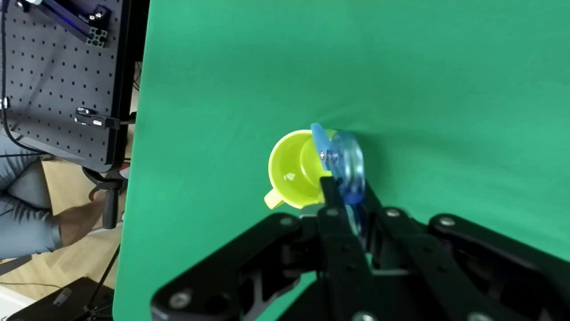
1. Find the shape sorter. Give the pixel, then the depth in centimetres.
No shape sorter visible
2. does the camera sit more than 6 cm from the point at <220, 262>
Yes
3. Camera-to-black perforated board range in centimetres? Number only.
60.6
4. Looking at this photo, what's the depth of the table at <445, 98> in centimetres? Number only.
37.7
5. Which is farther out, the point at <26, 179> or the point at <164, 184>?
point at <26, 179>
